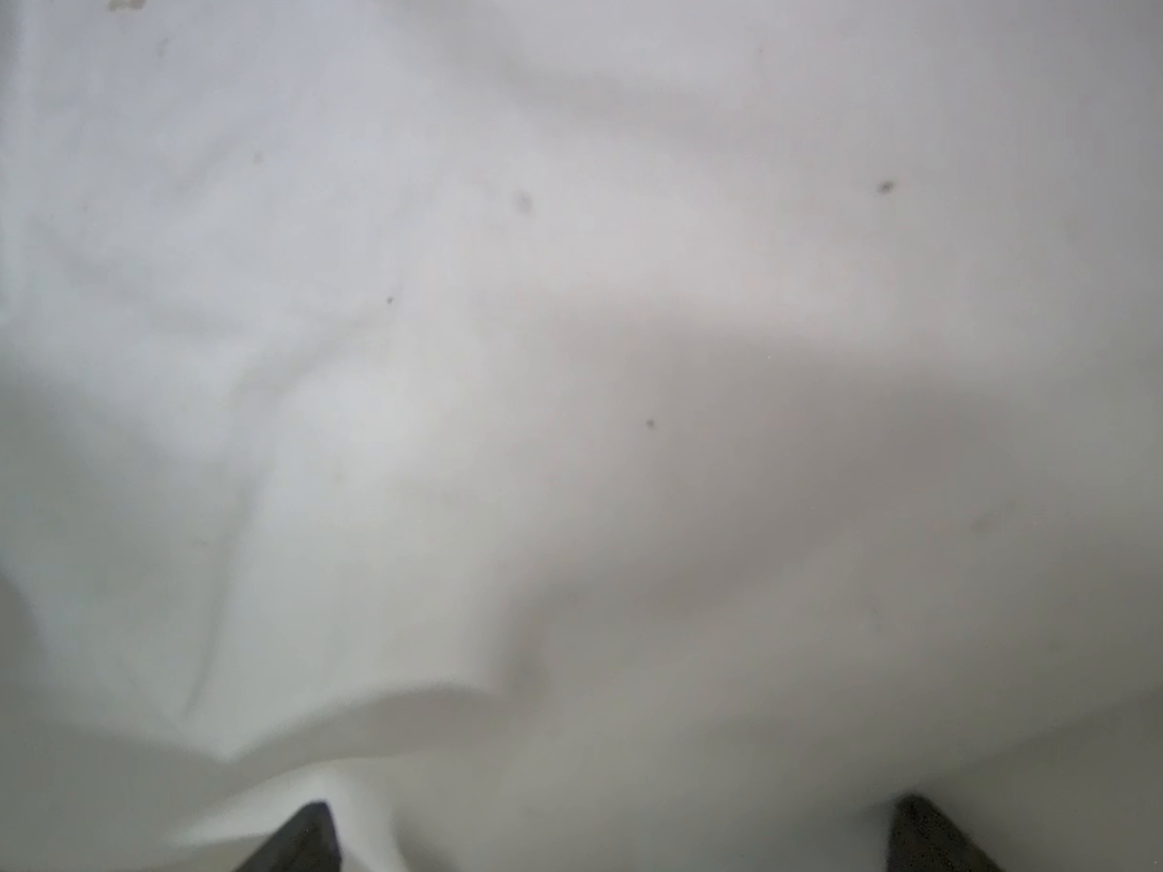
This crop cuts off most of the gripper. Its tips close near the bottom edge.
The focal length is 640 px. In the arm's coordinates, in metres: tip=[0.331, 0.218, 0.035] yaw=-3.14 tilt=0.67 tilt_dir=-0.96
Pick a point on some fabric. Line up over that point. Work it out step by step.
Fabric: pixel (550, 394)
Spot straight below the gripper: (652, 801)
Error right in the picture ≈ -0.017 m
Error up in the picture ≈ 0.068 m
Picture right, in the arm's axes = (cos(yaw), sin(yaw)) = (cos(-3.14), sin(-3.14)) = (-1.000, -0.002)
Picture up, in the arm's axes = (-sin(yaw), cos(yaw)) = (0.002, -1.000)
Move = error right × picture right + error up × picture up = -0.017 × (-1.000, -0.002) + 0.068 × (0.002, -1.000) = (0.017, -0.068) m
Target = tip + move = (0.331, 0.218) + (0.017, -0.068) = (0.348, 0.150) m
Length of the move = √(0.017² + (-0.068)²) = 0.070 m
Lined up before moving (within 0.02 m)? 0.070 ≥ 0.02, so no
